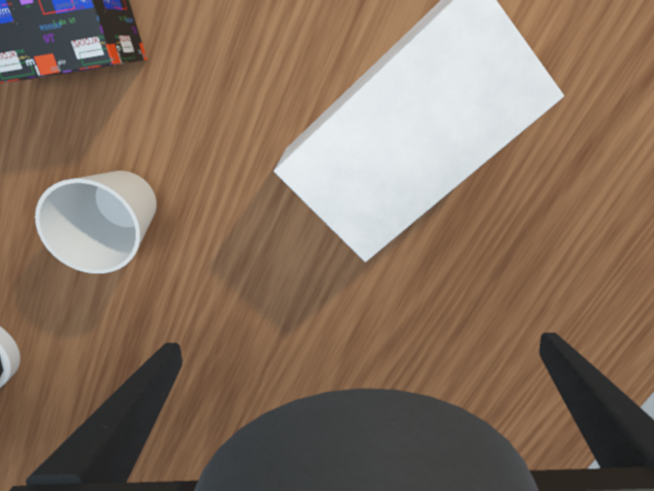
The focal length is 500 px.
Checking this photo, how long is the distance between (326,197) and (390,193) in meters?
0.052

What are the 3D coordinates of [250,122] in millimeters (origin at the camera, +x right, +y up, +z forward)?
(-70, 115, 471)

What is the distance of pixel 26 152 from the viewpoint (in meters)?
0.492

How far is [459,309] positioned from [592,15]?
0.309 meters

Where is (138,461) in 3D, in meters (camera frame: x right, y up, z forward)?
(-0.234, -0.270, 0.640)

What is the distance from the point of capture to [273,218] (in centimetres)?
50.7

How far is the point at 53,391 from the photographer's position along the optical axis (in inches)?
23.67

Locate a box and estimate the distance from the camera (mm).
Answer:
(418, 123), 378 mm

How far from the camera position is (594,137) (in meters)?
0.462

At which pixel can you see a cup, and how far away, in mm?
(96, 220), 499 mm

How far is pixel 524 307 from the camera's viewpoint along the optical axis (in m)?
0.536

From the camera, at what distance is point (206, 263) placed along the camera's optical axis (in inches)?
20.86

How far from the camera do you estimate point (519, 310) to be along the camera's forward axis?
21.17 inches

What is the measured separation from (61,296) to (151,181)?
0.169 meters

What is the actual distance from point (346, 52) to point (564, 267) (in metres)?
0.315

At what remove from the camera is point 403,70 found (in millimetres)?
364
